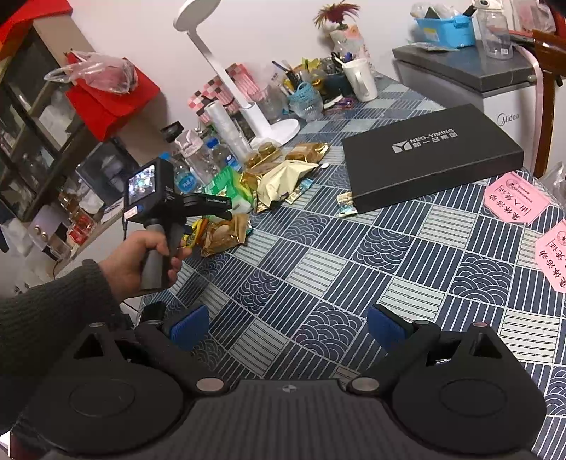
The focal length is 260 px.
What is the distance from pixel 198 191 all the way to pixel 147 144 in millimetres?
395

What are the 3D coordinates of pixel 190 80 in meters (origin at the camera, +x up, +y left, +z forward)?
(0.659, 0.398, 0.867)

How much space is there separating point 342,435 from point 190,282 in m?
0.54

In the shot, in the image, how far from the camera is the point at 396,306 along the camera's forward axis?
11.91 inches

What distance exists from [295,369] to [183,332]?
10.11 inches

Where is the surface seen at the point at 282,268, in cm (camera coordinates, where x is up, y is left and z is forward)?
(-4.0, 1.2, 43.4)

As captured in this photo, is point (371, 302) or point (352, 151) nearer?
point (371, 302)

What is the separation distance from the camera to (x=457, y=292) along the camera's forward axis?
270 millimetres

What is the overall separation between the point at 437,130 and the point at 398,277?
30.2 cm

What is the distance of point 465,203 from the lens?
13.21 inches

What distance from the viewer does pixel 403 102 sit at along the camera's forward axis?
597 mm

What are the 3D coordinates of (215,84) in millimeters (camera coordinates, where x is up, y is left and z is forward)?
(583, 270, 810)

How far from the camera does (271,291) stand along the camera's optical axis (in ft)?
1.35

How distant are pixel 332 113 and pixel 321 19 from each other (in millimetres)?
392

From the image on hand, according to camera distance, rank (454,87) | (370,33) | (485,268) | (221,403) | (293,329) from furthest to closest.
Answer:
(370,33) → (454,87) → (293,329) → (485,268) → (221,403)

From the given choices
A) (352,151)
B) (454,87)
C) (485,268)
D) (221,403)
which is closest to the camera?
(221,403)

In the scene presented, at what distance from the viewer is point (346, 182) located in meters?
0.49

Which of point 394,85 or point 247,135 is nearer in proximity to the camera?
point 394,85

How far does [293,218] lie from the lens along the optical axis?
50.1 centimetres

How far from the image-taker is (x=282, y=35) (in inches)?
30.48

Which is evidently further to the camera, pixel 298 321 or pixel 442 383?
pixel 298 321

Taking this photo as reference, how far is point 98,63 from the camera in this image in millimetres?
496

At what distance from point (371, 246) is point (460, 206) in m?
0.16
